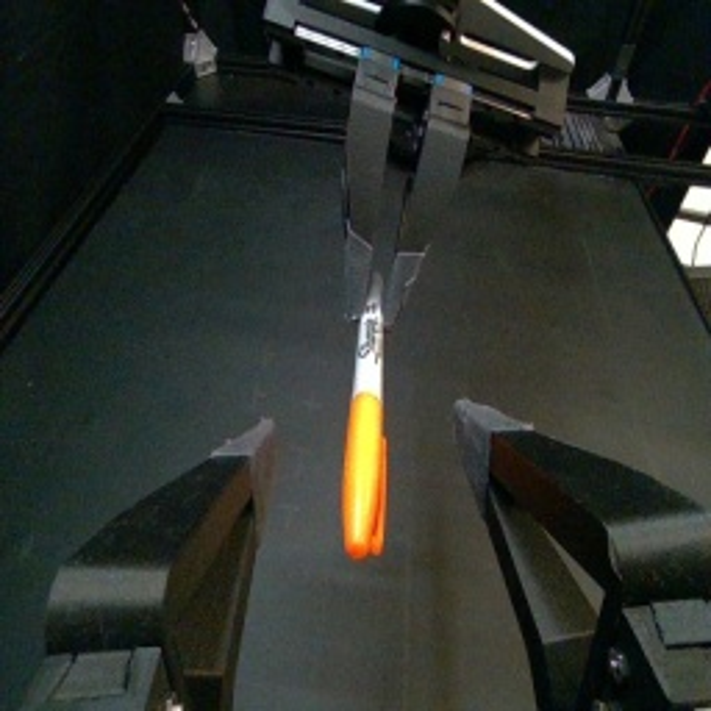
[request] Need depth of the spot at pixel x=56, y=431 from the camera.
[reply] ~0.375 m.
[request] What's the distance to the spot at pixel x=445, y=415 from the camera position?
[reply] ~0.397 m.
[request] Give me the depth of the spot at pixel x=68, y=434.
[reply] ~0.374 m.
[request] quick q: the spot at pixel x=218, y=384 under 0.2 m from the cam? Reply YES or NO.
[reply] NO.
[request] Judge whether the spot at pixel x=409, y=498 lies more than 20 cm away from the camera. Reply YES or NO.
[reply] YES.
